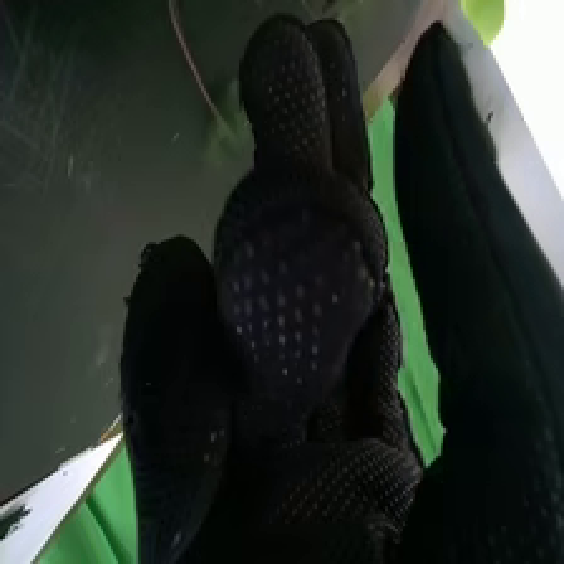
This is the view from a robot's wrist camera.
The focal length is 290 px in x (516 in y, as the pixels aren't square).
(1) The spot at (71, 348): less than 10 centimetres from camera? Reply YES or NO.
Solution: NO.
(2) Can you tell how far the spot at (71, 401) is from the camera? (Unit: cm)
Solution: 18.6 centimetres.
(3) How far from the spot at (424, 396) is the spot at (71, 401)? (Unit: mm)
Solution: 1354 millimetres.
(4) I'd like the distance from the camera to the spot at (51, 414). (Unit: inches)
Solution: 6.8 inches.
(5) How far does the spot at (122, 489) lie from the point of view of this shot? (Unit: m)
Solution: 1.201 metres.
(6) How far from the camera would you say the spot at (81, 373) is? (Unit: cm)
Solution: 17.7 centimetres.
